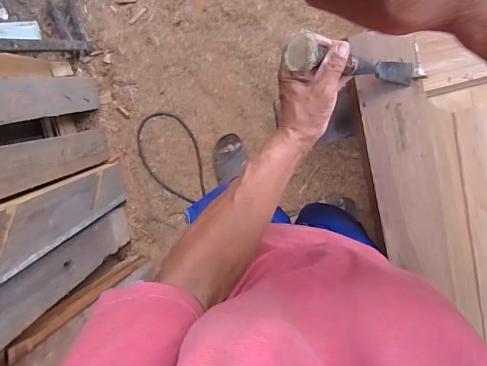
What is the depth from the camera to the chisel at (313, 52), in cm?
51.4
